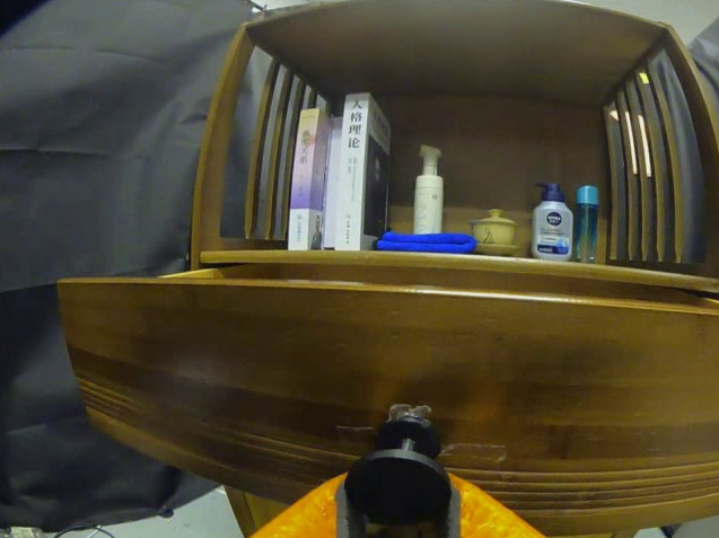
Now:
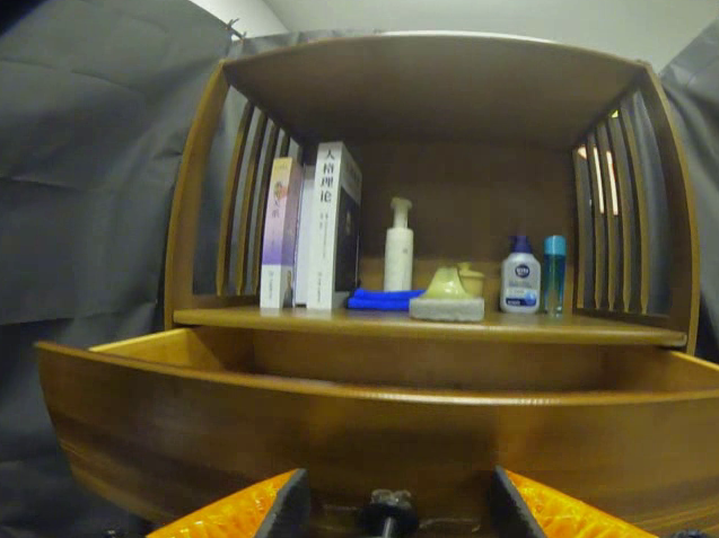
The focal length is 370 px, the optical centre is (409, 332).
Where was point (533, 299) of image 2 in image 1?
[565, 247]
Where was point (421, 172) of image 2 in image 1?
[449, 127]
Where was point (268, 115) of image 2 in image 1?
[293, 72]
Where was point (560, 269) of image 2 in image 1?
[593, 219]
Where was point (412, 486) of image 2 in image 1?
[434, 402]
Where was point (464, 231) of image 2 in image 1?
[494, 186]
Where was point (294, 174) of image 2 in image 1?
[321, 123]
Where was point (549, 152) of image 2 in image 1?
[578, 108]
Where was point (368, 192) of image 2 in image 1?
[397, 145]
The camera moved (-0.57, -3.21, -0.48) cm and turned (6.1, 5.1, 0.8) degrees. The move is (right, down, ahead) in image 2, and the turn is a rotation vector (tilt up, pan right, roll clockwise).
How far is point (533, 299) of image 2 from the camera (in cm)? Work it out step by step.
Match in image 1: (565, 247)
Lens distortion: too large to triangulate
Depth ≈ 55.4 cm
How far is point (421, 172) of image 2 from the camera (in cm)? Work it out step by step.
Match in image 1: (449, 127)
Lens distortion: too large to triangulate
Depth ≈ 64.4 cm
